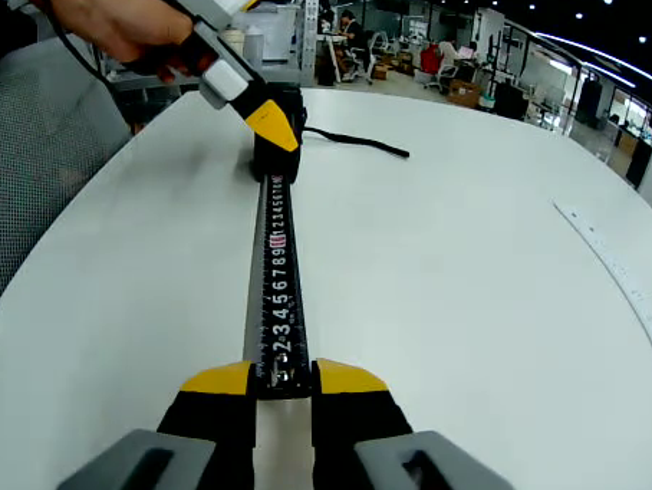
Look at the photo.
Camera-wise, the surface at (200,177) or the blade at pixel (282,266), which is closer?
the blade at pixel (282,266)
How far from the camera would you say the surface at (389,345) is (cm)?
about 16.2 centimetres
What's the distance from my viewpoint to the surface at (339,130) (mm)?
about 405 millimetres
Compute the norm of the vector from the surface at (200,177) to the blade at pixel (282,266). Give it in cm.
about 15.9 centimetres
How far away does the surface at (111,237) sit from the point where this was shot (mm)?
about 194 millimetres
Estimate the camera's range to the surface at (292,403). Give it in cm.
about 13.1 centimetres
